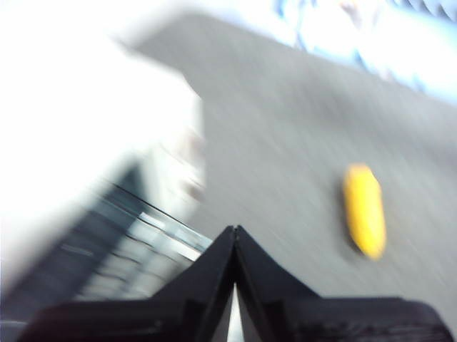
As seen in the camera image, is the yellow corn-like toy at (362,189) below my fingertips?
no
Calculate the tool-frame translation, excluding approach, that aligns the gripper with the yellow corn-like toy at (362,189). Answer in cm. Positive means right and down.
[19.4, 12.7]
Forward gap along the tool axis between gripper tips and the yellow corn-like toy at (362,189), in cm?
34.8
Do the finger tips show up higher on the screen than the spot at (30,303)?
yes
